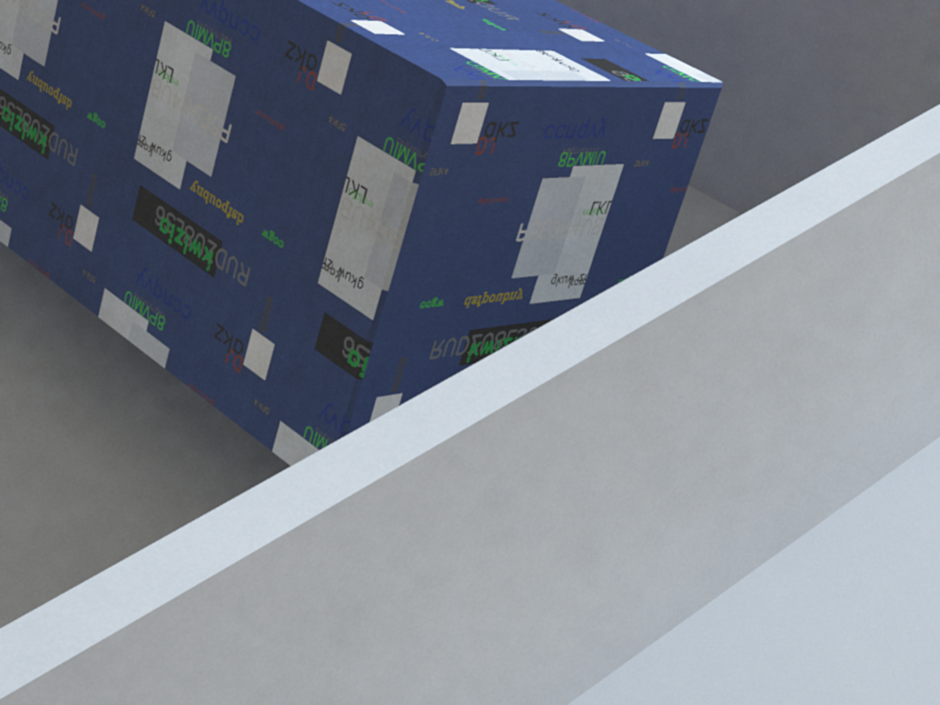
The spot at pixel [655, 411] has a depth from the camera of 29.9 cm.
The spot at pixel [873, 430] lies at a distance from the spot at pixel [283, 353] of about 11.4 cm.
The spot at pixel [781, 185] is at a depth of 42.8 cm.
Measured in 3D, the distance from the spot at pixel [384, 109] to the spot at pixel [655, 411] is 6.5 cm.
From the camera, the spot at pixel [873, 430] is more distant than the spot at pixel [745, 240] by 5.6 cm.
The spot at pixel [384, 109] sits 30.4 cm from the camera.
